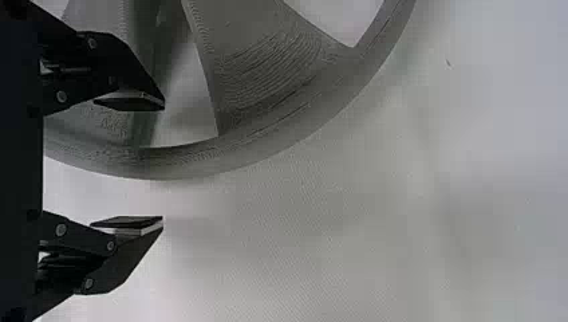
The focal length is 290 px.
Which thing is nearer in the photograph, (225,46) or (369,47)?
(369,47)

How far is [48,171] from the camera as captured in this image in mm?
197

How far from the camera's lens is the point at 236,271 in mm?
178

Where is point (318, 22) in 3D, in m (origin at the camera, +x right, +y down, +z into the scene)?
(0.021, -0.092, 0.186)

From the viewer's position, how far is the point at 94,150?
5.63 inches

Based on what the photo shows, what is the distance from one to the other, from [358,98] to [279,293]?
5.10 inches

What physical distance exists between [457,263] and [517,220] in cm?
4.3

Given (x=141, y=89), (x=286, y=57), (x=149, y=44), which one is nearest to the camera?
(x=141, y=89)

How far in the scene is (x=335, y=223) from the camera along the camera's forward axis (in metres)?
0.175

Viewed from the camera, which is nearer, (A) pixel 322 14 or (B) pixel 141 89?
(B) pixel 141 89

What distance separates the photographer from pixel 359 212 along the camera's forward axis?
175 millimetres

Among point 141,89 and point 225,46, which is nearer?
point 141,89

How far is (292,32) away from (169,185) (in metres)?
0.122

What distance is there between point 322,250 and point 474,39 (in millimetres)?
163

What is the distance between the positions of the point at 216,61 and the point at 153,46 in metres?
0.056

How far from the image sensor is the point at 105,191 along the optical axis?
192 millimetres

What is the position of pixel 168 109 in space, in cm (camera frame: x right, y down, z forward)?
(-7.7, -3.6, 18.9)

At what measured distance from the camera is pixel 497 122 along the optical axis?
0.567 ft

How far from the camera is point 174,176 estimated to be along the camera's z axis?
0.152m

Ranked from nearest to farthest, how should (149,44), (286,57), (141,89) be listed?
(141,89)
(286,57)
(149,44)

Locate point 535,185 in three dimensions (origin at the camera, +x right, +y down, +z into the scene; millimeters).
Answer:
(146, 13, 167)

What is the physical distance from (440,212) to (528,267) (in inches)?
2.21

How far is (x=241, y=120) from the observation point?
16.5 cm
